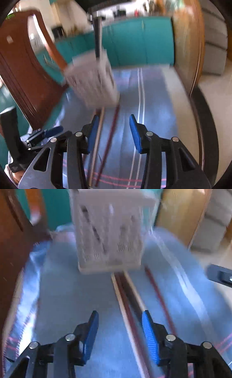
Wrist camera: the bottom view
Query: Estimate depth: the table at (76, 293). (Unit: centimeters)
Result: 21.2
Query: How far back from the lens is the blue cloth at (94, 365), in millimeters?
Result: 137
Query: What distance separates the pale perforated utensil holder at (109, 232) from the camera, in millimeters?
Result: 197
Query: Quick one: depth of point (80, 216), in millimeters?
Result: 165
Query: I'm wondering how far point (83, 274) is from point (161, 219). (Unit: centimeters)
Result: 124.1
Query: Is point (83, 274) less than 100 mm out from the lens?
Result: No.
